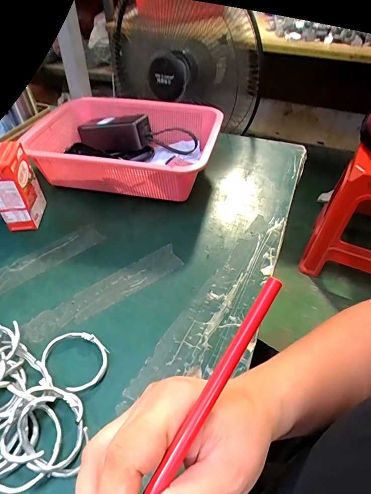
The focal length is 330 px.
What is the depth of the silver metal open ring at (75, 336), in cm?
32.8
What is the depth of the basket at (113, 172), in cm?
56.0
